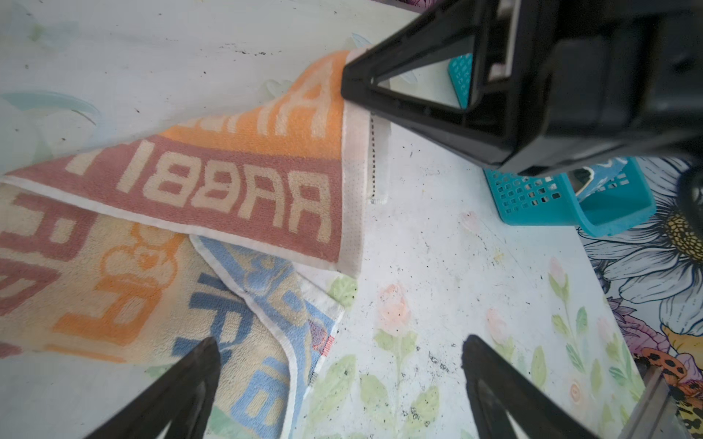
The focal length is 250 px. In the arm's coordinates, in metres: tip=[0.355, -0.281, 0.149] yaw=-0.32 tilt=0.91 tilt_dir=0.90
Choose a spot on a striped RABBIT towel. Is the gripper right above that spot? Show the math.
Striped RABBIT towel: pixel (228, 190)
Where the gripper would land: (287, 335)
Offset right in the image: about -0.051 m
Offset up in the image: about 0.095 m
Image right, in the arm's axes = (cos(yaw), sin(yaw)) = (cos(-0.32), sin(-0.32)) = (0.949, -0.315)
Image up, in the arm's axes = (-sin(yaw), cos(yaw)) = (0.315, 0.949)
Move = offset right * image right + offset up * image up = -0.051 * (0.949, -0.315) + 0.095 * (0.315, 0.949) = (-0.018, 0.106) m
New position = tip + move = (0.355, -0.281) + (-0.018, 0.106) = (0.337, -0.175) m
Distance to move = sqrt((-0.018)^2 + 0.106^2) = 0.108 m
Lined up (within 0.02 m)? 0.108 >= 0.02, so no
